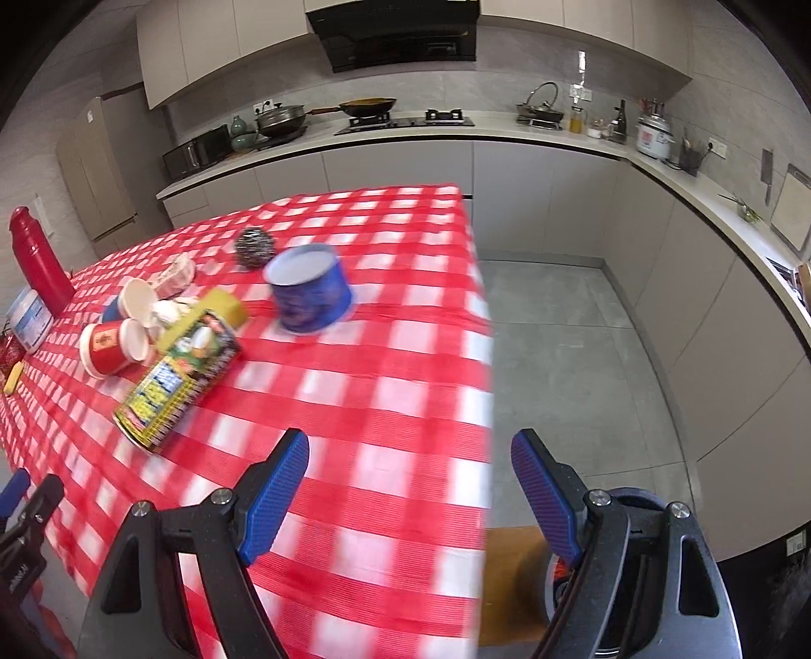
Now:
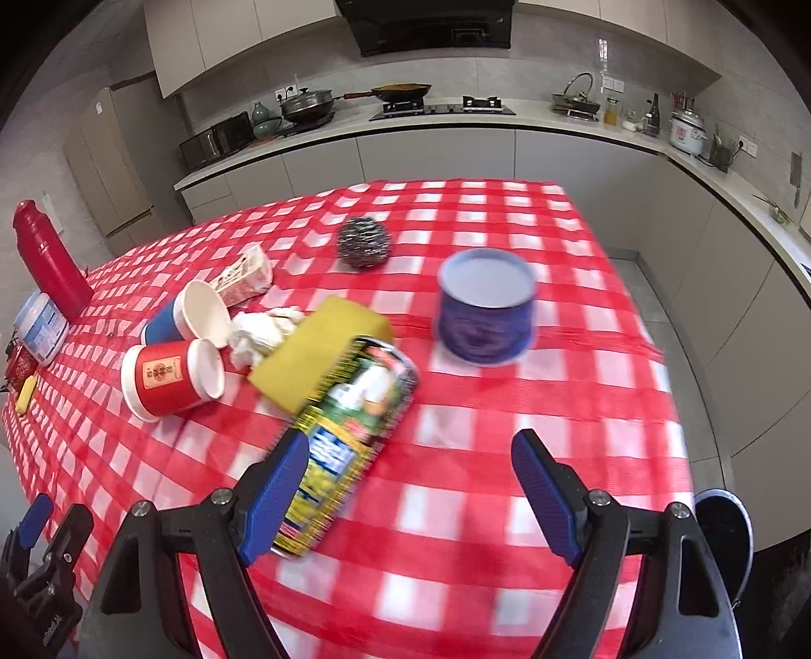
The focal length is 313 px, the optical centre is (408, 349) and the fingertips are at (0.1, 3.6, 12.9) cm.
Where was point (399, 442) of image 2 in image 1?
[225, 385]
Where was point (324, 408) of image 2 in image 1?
[170, 351]
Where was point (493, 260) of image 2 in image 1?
[316, 252]
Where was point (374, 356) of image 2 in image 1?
[207, 321]
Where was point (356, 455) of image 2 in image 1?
[182, 382]
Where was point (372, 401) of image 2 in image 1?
[197, 348]
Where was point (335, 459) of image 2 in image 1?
[169, 382]
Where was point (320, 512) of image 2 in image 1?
[157, 416]
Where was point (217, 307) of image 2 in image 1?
[151, 299]
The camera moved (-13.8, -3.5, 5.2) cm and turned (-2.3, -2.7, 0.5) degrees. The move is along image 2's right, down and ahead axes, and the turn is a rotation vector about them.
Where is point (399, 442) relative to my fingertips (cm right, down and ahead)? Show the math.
Match in image 1: (225, 385)
Lens distortion: too large to triangulate
Estimated depth ≈ 18.9 cm
Right of the camera ≈ -0.6 cm
Down from the camera ≈ 5.8 cm
From the fingertips = (right, down, depth) − fingertips = (-0.6, 5.8, 18.9) − (0.1, 3.6, 12.9) = (-0.7, 2.2, 6.0) cm
If I closed now, would that point be between the fingertips? no
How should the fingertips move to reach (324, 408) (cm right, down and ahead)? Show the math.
Match in image 1: (170, 351)
Lens distortion: too large to triangulate
Estimated depth ≈ 15.3 cm
Right of the camera ≈ -4.3 cm
Down from the camera ≈ 3.0 cm
From the fingertips = (right, down, depth) − fingertips = (-4.3, 3.0, 15.3) − (0.1, 3.6, 12.9) = (-4.4, -0.6, 2.4) cm
If I closed now, would that point be between the fingertips? no
